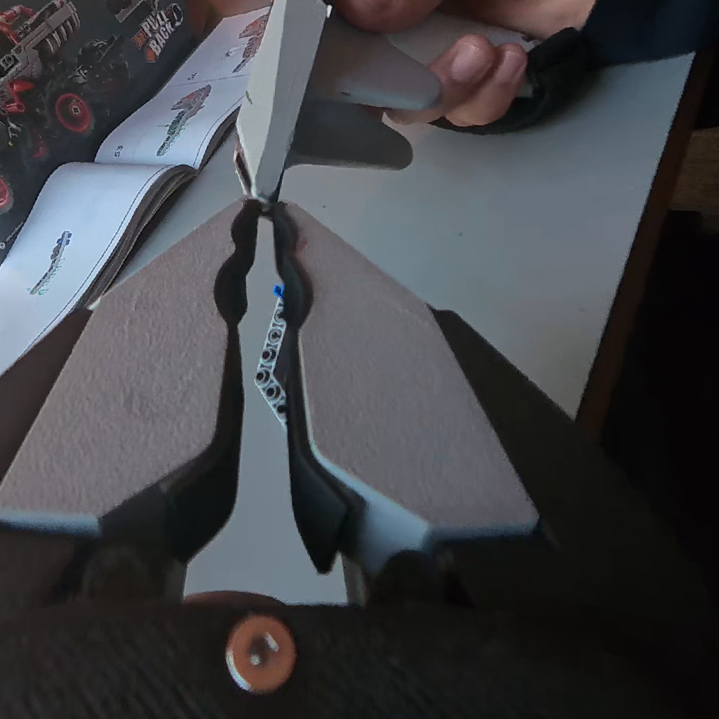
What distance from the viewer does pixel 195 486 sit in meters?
0.071

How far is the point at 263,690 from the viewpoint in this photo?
0.176 ft

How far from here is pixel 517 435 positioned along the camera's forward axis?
8.2 cm

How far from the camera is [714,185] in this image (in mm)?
1085

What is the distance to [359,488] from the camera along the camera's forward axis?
72mm

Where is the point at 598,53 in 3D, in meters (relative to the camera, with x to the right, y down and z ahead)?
(0.096, -0.126, 0.231)

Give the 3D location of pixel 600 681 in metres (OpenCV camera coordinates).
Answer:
(0.019, 0.026, 0.059)

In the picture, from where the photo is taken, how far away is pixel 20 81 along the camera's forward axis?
0.331 metres

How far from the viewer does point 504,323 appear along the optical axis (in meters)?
0.197

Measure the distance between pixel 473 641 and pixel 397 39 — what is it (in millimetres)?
197

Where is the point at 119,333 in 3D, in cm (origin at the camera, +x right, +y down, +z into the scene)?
(-3.9, -0.4, 8.6)

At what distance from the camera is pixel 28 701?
0.160 ft

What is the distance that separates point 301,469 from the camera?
78 mm
